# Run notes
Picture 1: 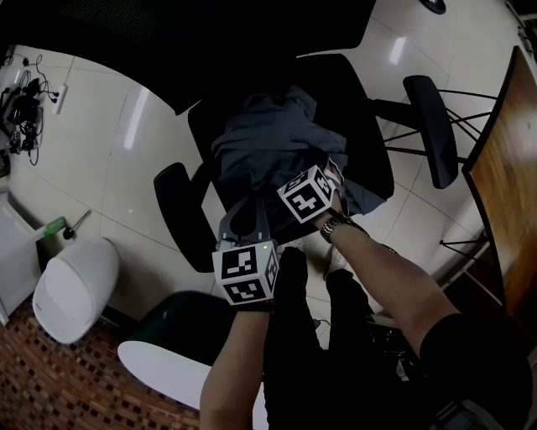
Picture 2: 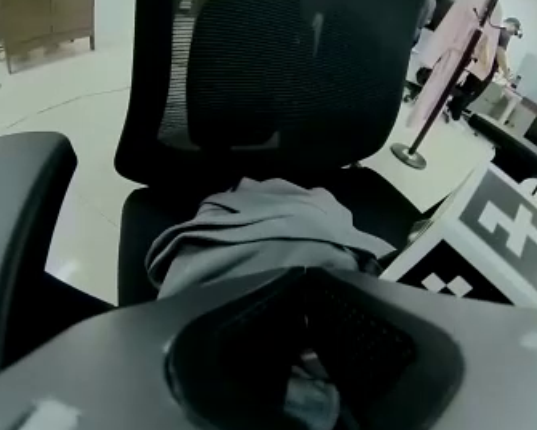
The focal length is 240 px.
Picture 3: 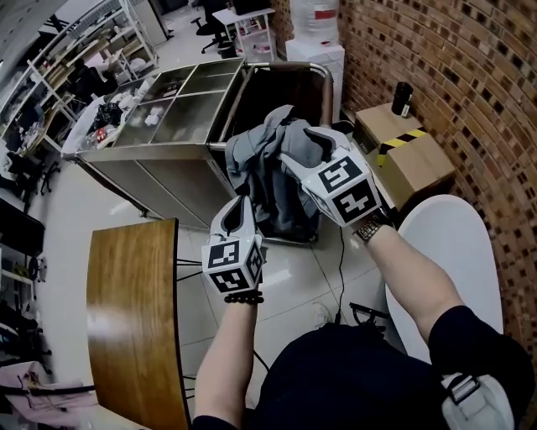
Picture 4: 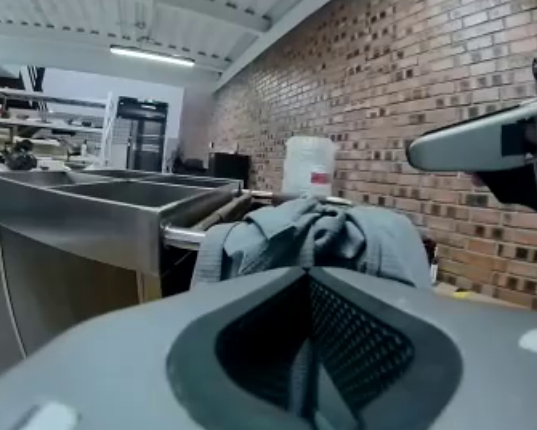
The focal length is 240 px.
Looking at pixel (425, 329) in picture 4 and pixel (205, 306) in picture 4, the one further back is pixel (205, 306) in picture 4.
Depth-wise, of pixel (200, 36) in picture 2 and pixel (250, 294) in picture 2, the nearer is pixel (250, 294) in picture 2.
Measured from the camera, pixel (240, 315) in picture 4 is 7.9 centimetres away.
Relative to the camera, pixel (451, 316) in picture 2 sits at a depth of 6.3 centimetres.
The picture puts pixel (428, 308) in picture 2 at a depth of 7.0 centimetres.
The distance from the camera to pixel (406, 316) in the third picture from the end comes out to 7.0 centimetres.
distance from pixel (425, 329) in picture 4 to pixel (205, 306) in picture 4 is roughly 6.9 centimetres
